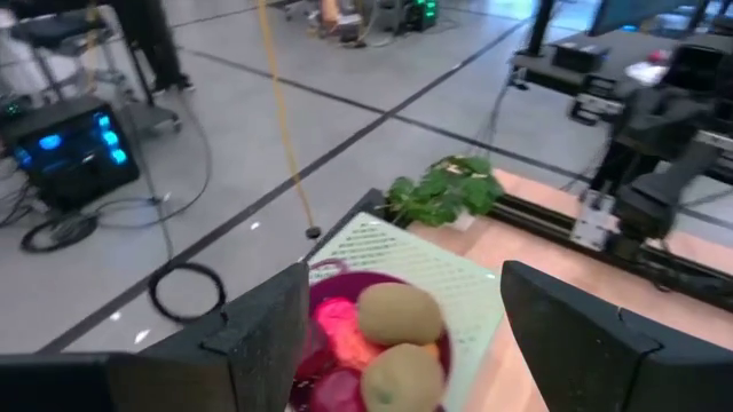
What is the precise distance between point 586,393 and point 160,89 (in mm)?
3561

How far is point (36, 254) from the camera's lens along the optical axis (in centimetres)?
177.8

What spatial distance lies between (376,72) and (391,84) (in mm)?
333

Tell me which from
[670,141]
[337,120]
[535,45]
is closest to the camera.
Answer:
[670,141]

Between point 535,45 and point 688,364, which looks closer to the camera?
point 688,364

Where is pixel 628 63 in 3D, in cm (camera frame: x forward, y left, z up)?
(106.0, -74.9, 42.3)

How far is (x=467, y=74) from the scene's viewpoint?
12.064ft

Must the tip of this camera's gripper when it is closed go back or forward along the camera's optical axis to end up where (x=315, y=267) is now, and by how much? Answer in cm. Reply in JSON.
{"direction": "forward", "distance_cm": 26.0}

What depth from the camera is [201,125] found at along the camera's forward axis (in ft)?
9.201

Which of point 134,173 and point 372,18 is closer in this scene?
point 134,173

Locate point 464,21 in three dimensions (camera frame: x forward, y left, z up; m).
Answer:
(5.192, -1.340, 2.657)

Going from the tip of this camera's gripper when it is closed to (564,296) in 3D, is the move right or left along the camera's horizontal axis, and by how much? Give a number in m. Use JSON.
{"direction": "right", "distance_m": 0.032}

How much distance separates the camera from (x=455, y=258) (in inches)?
18.73

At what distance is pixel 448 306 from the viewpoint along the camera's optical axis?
0.420 m

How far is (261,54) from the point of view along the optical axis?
4.082 metres

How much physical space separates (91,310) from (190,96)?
220.4 centimetres

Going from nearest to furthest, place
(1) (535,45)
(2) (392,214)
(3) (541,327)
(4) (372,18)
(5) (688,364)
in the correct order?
(5) (688,364), (3) (541,327), (2) (392,214), (1) (535,45), (4) (372,18)

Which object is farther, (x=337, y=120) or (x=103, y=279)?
(x=337, y=120)

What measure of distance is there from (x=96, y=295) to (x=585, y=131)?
3.285 m

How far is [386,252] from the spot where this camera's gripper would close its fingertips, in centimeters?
37.4

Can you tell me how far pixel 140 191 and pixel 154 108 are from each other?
2.979 ft

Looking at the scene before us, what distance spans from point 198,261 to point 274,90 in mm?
2048

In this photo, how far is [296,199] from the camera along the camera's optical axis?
2.137 metres

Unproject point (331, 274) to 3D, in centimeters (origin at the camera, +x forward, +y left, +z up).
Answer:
(36.4, 3.7, -6.3)

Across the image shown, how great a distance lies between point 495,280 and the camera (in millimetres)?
449

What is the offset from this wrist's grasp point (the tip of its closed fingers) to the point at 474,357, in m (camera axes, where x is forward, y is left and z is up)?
(0.264, -0.096, -0.131)

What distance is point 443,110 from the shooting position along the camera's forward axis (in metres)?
3.065
